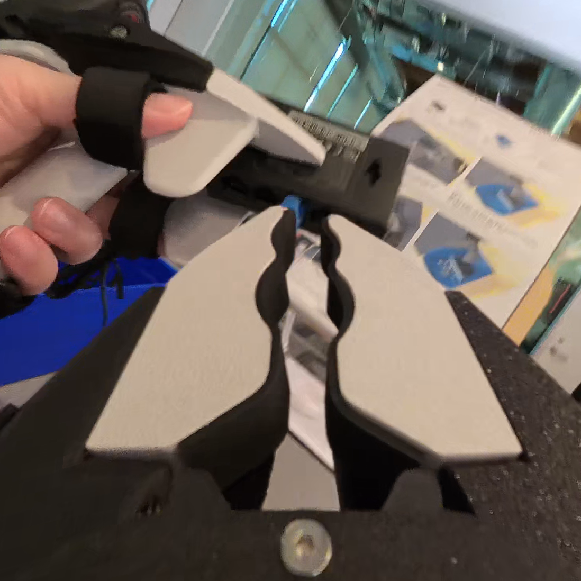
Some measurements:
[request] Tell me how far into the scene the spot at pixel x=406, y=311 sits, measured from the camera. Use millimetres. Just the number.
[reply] 88
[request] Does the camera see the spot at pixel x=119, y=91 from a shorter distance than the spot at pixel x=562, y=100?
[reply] yes
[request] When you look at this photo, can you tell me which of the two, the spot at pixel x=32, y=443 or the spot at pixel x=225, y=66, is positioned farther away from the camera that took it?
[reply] spot at pixel x=225, y=66
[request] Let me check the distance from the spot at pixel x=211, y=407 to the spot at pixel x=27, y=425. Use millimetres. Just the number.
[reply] 27
